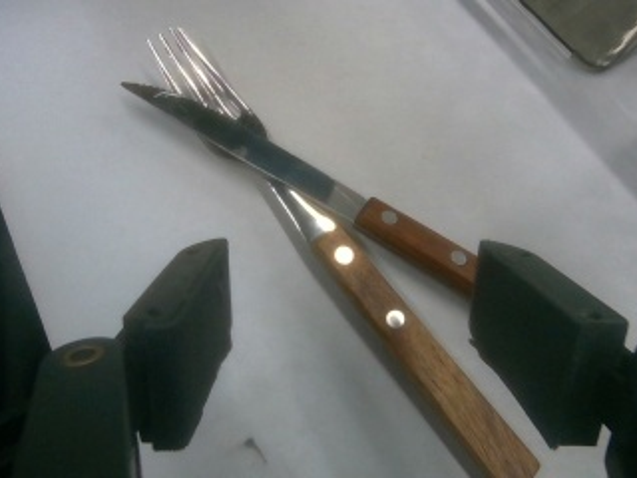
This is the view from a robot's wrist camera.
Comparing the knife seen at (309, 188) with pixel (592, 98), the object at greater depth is pixel (592, 98).
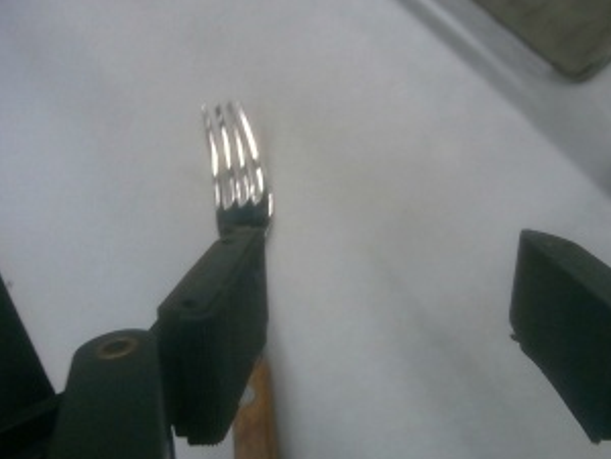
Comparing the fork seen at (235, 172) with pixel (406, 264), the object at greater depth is the fork seen at (235, 172).
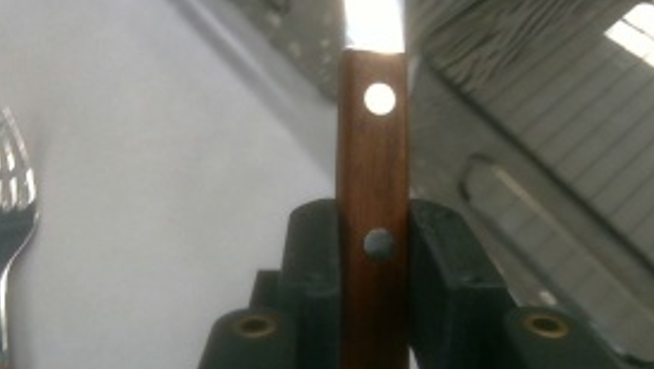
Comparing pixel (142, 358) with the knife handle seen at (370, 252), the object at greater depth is pixel (142, 358).
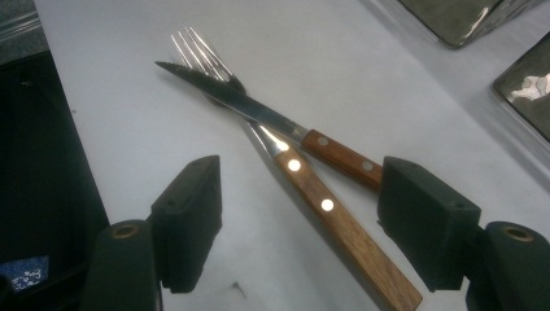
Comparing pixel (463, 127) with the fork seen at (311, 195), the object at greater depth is pixel (463, 127).
